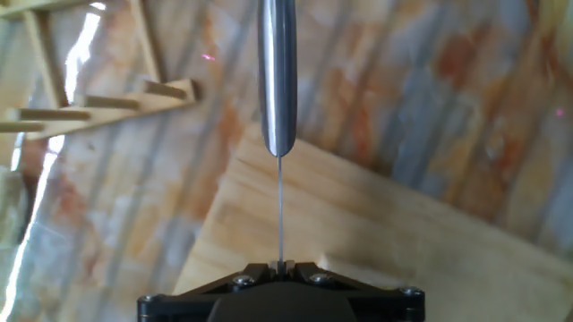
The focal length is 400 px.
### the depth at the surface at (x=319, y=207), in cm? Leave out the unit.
36.3

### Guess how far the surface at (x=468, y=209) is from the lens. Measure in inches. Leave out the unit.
14.8

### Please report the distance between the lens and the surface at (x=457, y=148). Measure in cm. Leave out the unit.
37.0

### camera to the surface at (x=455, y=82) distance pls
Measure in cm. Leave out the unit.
36.4

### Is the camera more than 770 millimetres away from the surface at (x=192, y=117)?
no

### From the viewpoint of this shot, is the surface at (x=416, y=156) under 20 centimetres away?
no

